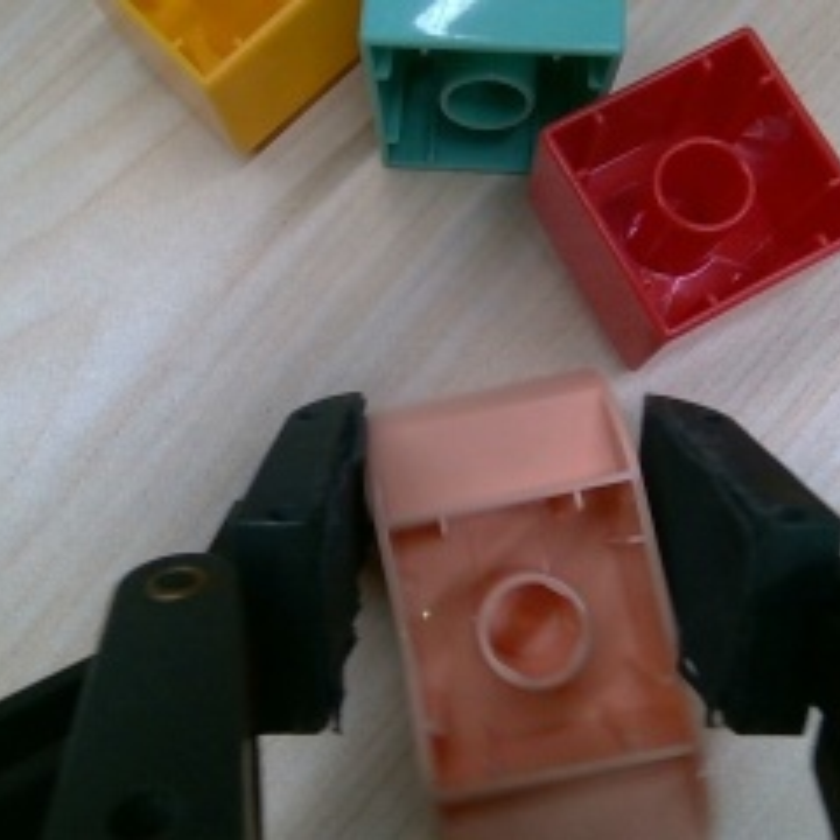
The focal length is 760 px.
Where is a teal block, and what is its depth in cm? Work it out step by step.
Pixel: (481, 64)
Edge pixels: (369, 85), (607, 85)
Size in the image = 607 − 369 = 238 px
Physical size ≈ 3.1 cm
Depth = focal length × physical size ÷ size in the image = 760 × 3.1 ÷ 238 = 9.9 cm
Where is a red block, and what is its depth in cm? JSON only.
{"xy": [694, 194], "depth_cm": 10.2}
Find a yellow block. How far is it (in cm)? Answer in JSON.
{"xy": [246, 57], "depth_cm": 10.1}
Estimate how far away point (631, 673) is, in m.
0.086
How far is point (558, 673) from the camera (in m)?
0.085
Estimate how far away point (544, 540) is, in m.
0.089
